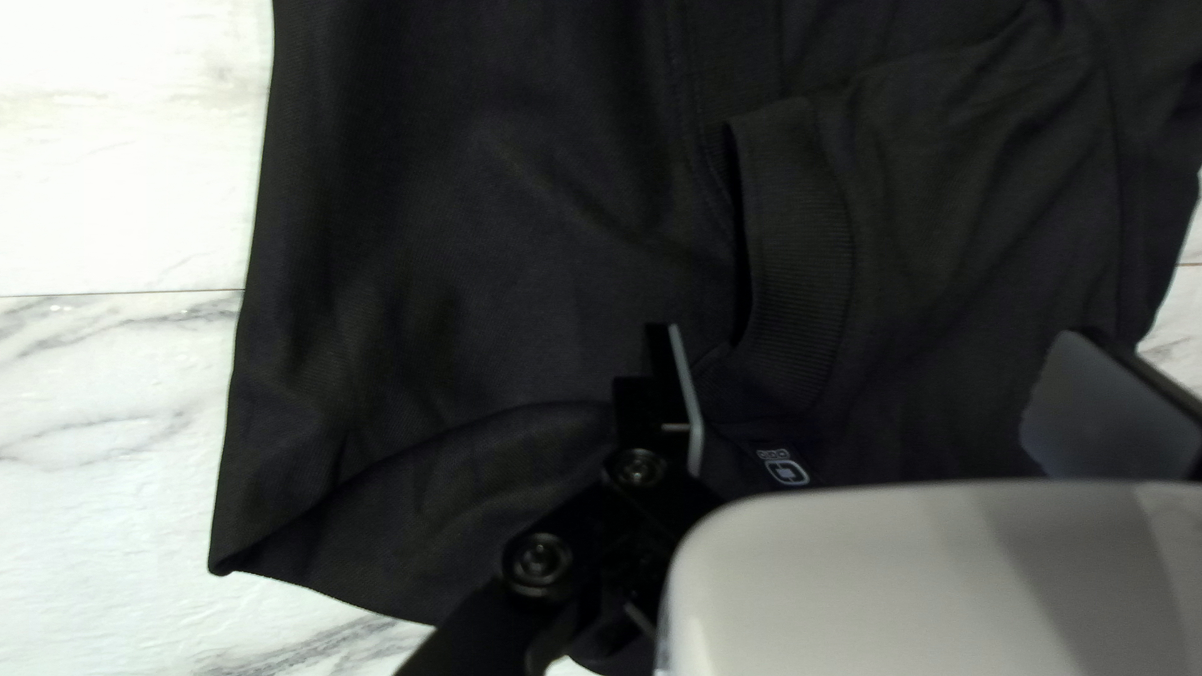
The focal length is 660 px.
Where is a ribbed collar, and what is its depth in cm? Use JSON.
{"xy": [808, 250], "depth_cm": 18.0}
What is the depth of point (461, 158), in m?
0.179
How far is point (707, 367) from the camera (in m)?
0.207
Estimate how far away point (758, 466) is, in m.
0.238
